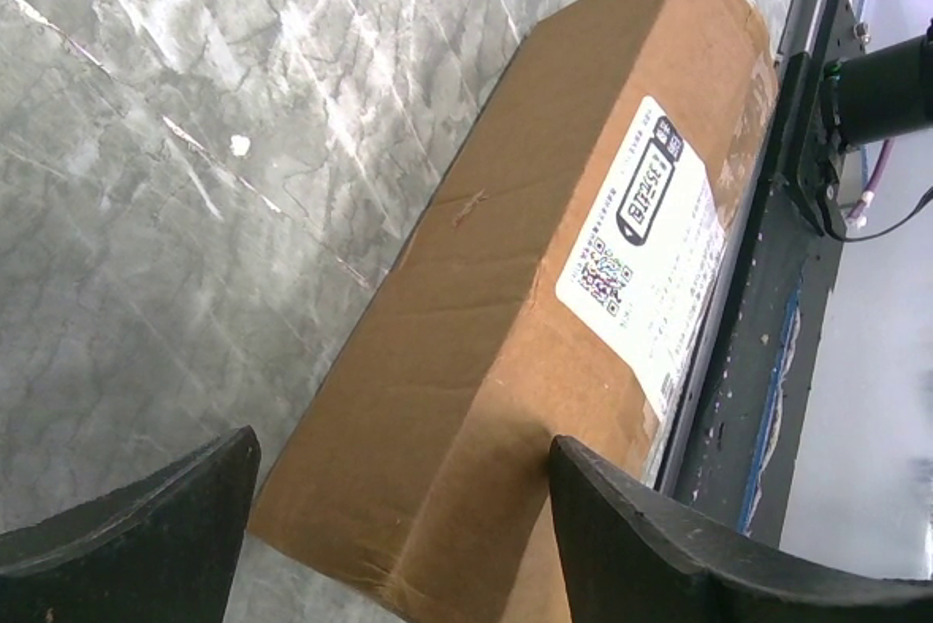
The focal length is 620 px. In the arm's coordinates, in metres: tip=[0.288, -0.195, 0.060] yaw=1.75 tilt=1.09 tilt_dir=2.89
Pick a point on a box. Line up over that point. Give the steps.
Box: pixel (537, 311)
Spot straight below the gripper: (399, 448)
Offset right in the picture ≈ 0.025 m
Offset up in the picture ≈ 0.033 m
Picture right, in the arm's axes = (cos(yaw), sin(yaw)) = (cos(1.75), sin(1.75)) = (-0.178, 0.984)
Picture up, in the arm's axes = (-sin(yaw), cos(yaw)) = (-0.984, -0.178)
Move = offset right * picture right + offset up * picture up = 0.025 * (-0.178, 0.984) + 0.033 * (-0.984, -0.178) = (-0.037, 0.019) m
Goal = tip + move = (0.288, -0.195) + (-0.037, 0.019) = (0.251, -0.176) m
Distance to move = sqrt((-0.037)^2 + 0.019^2) = 0.042 m
Lined up before the move (within 0.02 m)? 0.042 >= 0.02, so no
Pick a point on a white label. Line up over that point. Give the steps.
White label: pixel (642, 263)
Spot straight below the gripper: (399, 448)
Offset right in the picture ≈ 0.064 m
Offset up in the picture ≈ 0.050 m
Picture right, in the arm's axes = (cos(yaw), sin(yaw)) = (cos(1.75), sin(1.75)) = (-0.178, 0.984)
Picture up, in the arm's axes = (-sin(yaw), cos(yaw)) = (-0.984, -0.178)
Move = offset right * picture right + offset up * picture up = 0.064 * (-0.178, 0.984) + 0.050 * (-0.984, -0.178) = (-0.061, 0.054) m
Goal = tip + move = (0.288, -0.195) + (-0.061, 0.054) = (0.227, -0.141) m
Distance to move = sqrt((-0.061)^2 + 0.054^2) = 0.081 m
Lined up before the move (within 0.02 m)? 0.081 >= 0.02, so no
